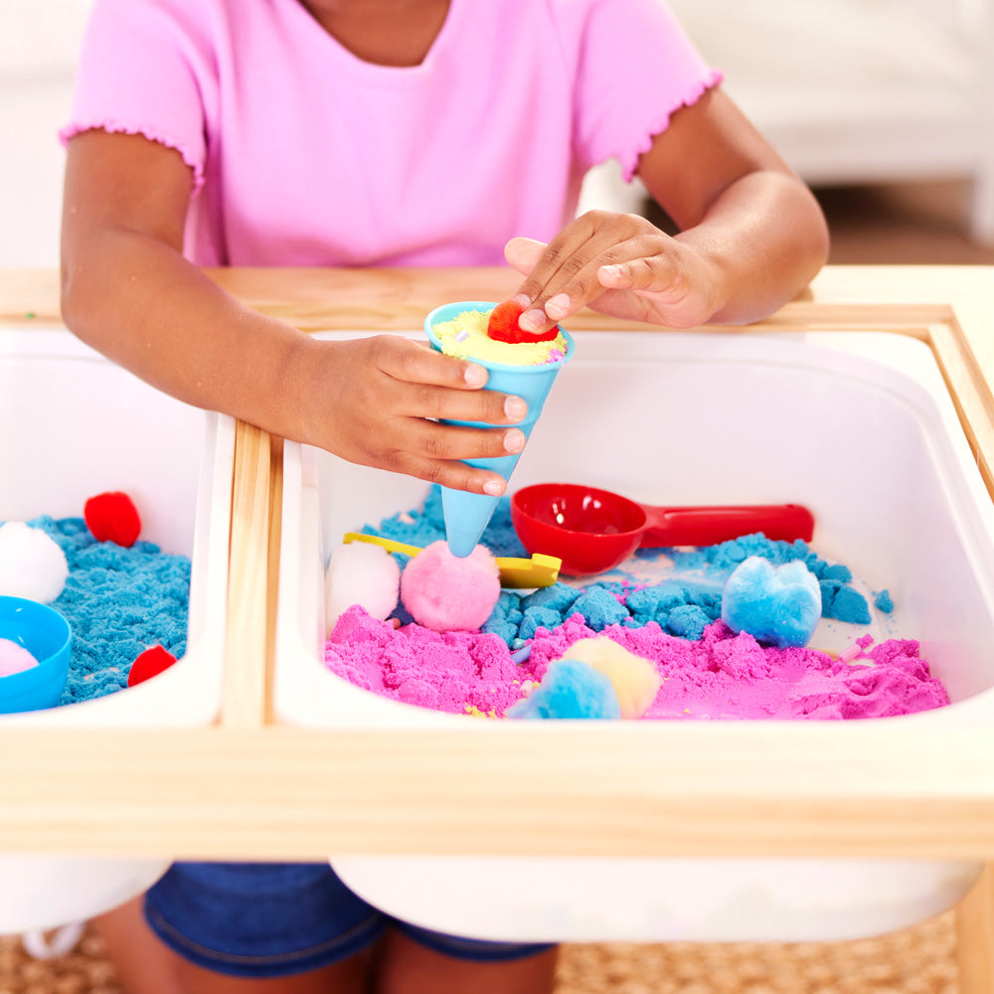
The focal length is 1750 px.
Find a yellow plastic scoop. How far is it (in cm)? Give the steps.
Location: (505, 564)
Edge pixels: (344, 538), (557, 576)
Apparent size = sqrt((557 - 344)^2 + (576 - 538)^2) = 216 px
Physical size: about 11.6 cm
Depth = focal length * physical size / apparent size = 1750 * 11.6 / 216 = 94.0 cm
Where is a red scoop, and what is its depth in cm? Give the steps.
Location: (636, 525)
Edge pixels: (514, 525), (812, 525)
Apparent size = 812 - 514 = 298 px
Physical size: about 17.0 cm
Depth = focal length * physical size / apparent size = 1750 * 17.0 / 298 = 99.8 cm
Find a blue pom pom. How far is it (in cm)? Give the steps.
Location: (570, 694)
Edge pixels: (507, 709), (613, 689)
Apparent size = sqrt((613 - 507)^2 + (709 - 689)^2) = 108 px
Physical size: about 4.8 cm
Depth = focal length * physical size / apparent size = 1750 * 4.8 / 108 = 77.8 cm
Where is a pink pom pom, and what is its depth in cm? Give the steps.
Location: (450, 587)
Edge pixels: (401, 589), (499, 585)
Apparent size = sqrt((499 - 401)^2 + (589 - 585)^2) = 98 px
Physical size: about 5.0 cm
Depth = focal length * physical size / apparent size = 1750 * 5.0 / 98 = 89.3 cm
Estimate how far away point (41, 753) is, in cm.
69.6
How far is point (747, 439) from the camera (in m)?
1.030
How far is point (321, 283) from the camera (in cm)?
105.5
